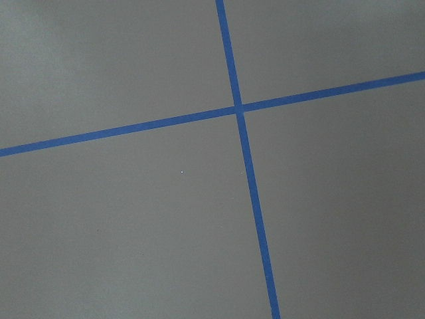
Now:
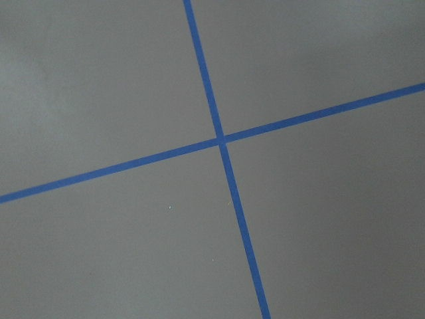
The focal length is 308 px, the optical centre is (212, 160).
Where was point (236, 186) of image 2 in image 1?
[251, 156]
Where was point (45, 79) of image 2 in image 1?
[61, 32]
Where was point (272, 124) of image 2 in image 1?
[292, 96]
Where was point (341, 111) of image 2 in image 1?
[363, 88]
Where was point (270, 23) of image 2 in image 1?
out of view
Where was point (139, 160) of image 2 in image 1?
[153, 123]
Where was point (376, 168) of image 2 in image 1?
[392, 148]
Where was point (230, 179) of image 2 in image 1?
[245, 149]
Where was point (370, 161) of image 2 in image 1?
[386, 140]
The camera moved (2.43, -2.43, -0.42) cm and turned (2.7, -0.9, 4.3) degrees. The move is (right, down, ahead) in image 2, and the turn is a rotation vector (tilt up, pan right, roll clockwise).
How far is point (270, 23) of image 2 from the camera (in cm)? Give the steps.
Match in image 1: out of view, so can't triangulate
Depth by eye: about 41.2 cm
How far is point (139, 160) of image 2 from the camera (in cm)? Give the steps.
Match in image 1: (153, 123)
Lens distortion: small
Corrected for the turn = (153, 123) rotated by (-2.7, 0.9, -4.3) degrees = (156, 142)
Disparity in y = 142 - 160 = -18 px
Pixels from centre = 142 - 160 = -18 px
Depth = (focal length * move down - pixels from centre * move ahead) / disparity = (308 * (-2.43) - (-18) * (-0.42)) / (-18) = (-748.44 - 7.56) / (-18) = -756 / (-18) = 42.0 cm
